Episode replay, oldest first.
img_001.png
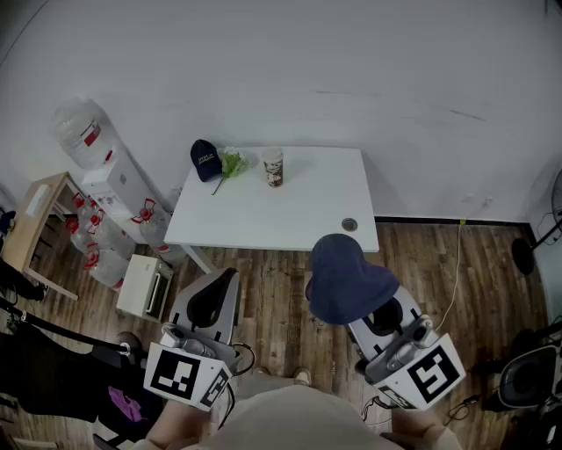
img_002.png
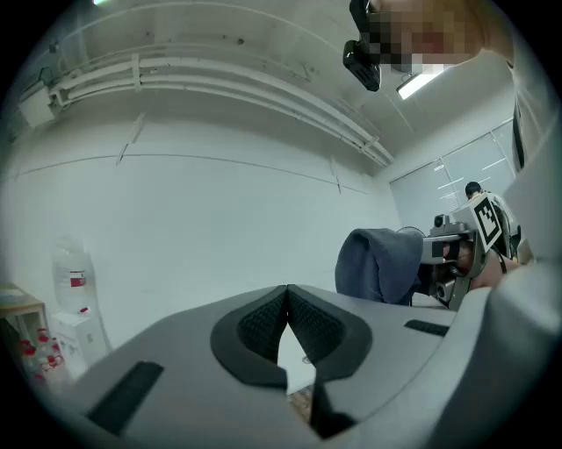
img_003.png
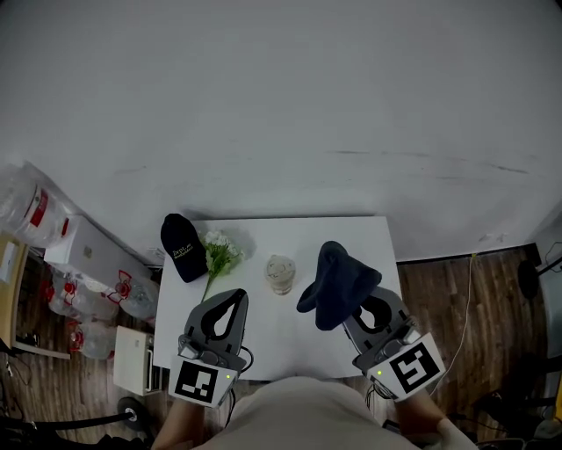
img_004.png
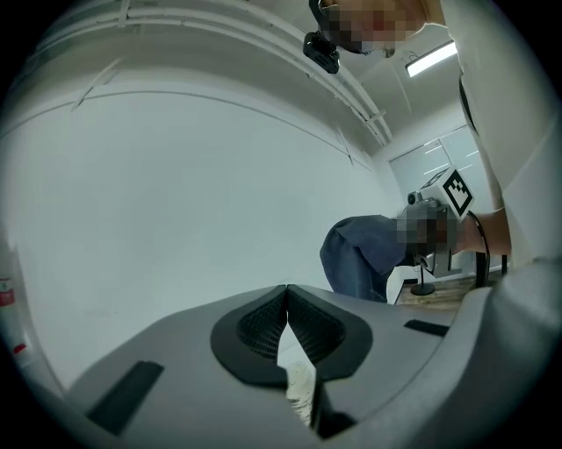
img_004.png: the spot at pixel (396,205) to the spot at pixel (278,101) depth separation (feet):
3
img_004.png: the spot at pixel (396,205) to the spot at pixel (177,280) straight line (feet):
10
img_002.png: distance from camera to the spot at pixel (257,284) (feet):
3
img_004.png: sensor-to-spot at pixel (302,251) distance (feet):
2
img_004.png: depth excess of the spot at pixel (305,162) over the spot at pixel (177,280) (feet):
2
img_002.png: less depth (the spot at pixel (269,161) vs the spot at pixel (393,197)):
spot at pixel (269,161)
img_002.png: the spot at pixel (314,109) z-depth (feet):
4
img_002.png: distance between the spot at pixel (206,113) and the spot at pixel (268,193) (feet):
4
